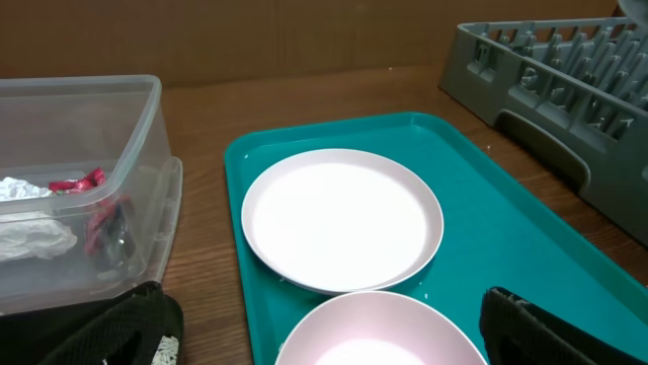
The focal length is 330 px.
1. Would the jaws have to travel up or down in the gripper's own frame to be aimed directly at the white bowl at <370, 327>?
Down
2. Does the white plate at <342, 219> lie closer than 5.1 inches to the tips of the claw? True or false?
False
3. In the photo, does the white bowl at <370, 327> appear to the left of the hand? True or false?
False
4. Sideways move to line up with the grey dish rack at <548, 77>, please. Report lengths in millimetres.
Right 272 millimetres
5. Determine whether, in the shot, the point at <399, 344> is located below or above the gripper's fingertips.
Below
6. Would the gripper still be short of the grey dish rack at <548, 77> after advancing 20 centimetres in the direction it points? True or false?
True
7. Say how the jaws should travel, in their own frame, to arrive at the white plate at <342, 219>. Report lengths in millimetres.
Right 18 millimetres, down 100 millimetres, forward 201 millimetres
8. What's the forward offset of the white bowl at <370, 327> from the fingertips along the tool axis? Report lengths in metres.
0.080 metres
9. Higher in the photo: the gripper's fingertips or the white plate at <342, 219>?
The white plate at <342, 219>
